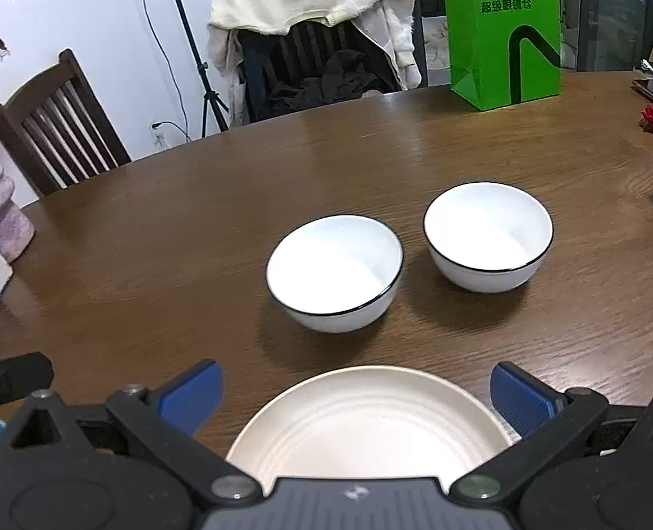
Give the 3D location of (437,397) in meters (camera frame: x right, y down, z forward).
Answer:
(0.078, 0.095, 0.281)

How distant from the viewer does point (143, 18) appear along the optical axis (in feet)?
4.554

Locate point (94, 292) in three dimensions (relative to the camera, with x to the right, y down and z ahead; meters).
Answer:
(-0.309, 0.036, 0.494)

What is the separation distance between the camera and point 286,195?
1.764ft

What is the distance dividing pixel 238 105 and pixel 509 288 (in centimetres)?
126.6

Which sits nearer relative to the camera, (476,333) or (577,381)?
(577,381)

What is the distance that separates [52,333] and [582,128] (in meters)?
0.805

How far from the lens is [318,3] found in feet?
3.784

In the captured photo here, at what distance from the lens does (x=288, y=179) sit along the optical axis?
562 millimetres

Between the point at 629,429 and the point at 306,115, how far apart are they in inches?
27.55

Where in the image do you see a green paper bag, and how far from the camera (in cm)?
[503,24], 50.9 cm

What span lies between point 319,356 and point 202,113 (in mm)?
1697

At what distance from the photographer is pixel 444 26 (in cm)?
298.7

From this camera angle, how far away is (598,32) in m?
1.868

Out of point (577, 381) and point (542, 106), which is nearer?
point (577, 381)

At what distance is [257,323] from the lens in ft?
1.319

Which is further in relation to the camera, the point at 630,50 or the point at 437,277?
the point at 630,50

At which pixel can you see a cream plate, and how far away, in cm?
[369,428], 28.5 cm

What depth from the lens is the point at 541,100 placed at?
23.48 inches
